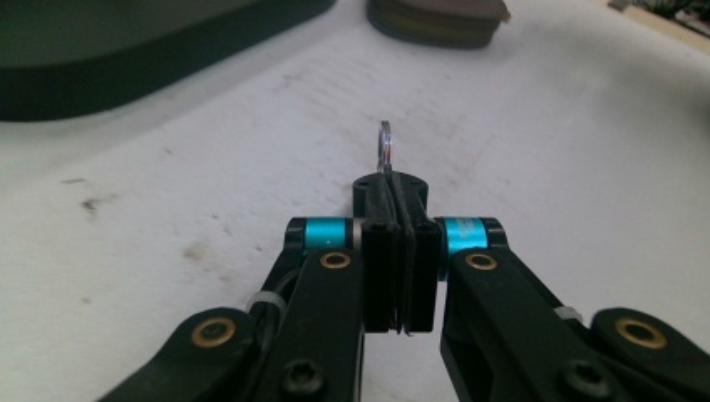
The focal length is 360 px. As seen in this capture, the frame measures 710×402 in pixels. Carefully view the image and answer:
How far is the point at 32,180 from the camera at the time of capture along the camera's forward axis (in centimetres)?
15.7

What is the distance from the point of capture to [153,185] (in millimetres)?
166

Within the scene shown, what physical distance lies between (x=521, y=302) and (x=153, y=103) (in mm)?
204

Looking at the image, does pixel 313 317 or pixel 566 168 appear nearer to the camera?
pixel 313 317

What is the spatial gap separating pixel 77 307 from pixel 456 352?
0.439 ft

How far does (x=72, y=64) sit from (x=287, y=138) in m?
0.101

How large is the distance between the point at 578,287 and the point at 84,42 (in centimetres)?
30.3

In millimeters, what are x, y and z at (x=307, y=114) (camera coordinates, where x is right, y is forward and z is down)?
(-28, 211, -50)

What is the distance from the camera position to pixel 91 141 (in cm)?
17.4

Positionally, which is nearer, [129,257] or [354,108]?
[129,257]

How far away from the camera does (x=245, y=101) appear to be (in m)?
0.208

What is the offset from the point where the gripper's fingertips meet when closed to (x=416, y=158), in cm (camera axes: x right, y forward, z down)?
(2.5, 9.2, -3.2)

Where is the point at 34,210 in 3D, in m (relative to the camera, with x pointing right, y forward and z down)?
(-0.132, 0.149, 0.004)

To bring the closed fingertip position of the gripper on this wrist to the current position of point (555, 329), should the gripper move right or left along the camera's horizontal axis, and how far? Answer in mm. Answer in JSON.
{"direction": "right", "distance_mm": 21}

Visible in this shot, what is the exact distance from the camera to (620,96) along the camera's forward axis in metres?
0.288

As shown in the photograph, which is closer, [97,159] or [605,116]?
[97,159]

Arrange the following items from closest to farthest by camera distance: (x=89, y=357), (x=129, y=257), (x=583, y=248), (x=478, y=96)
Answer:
(x=89, y=357) < (x=129, y=257) < (x=583, y=248) < (x=478, y=96)

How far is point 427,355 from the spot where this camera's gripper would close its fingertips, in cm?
6.4

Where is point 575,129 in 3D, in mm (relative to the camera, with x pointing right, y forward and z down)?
(152, 250, -49)

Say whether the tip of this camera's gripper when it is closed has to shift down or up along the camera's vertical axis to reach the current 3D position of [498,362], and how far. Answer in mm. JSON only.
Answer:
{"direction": "down", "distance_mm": 18}

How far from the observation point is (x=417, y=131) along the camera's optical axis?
0.219 metres

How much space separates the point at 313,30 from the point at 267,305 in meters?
0.244

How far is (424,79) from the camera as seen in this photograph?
253 mm

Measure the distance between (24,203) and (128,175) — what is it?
0.128 ft

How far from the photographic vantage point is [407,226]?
0.271ft

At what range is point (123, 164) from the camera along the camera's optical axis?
169 millimetres

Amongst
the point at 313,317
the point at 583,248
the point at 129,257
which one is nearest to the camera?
the point at 313,317
